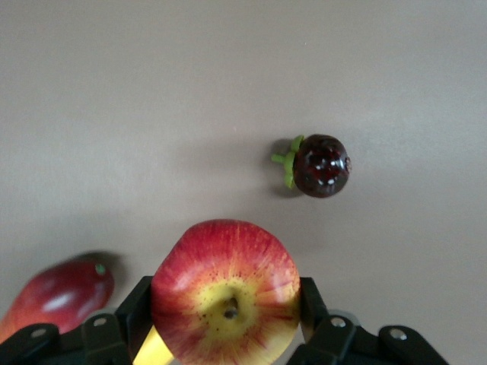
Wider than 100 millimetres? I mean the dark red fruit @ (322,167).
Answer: No
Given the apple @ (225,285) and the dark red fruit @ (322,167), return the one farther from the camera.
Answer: The dark red fruit
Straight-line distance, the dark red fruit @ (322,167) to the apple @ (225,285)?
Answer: 17.2 centimetres
